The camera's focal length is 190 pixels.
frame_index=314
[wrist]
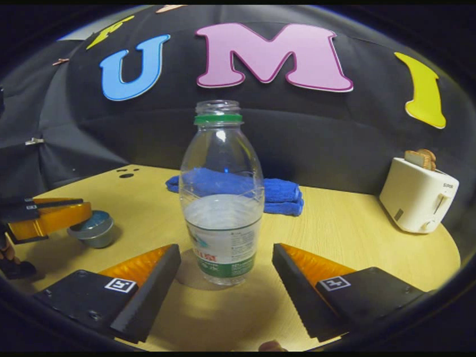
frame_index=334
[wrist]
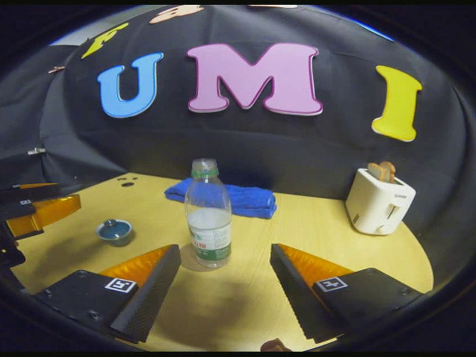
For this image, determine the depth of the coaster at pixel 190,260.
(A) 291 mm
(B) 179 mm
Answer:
A
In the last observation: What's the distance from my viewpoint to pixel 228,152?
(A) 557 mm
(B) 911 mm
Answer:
A
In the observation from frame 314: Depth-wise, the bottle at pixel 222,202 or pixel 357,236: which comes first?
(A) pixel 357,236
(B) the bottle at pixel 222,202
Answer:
B
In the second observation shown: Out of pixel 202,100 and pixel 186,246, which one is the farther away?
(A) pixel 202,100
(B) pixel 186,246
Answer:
A
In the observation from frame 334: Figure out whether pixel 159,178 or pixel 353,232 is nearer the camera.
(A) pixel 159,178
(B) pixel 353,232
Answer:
B
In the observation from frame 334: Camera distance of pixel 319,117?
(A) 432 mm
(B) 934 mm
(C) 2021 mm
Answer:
A
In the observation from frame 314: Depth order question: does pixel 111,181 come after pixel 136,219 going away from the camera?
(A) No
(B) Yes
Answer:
B
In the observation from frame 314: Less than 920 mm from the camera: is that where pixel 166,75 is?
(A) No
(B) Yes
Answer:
B
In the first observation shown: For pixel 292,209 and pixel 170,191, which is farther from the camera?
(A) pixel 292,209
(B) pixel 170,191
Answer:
B
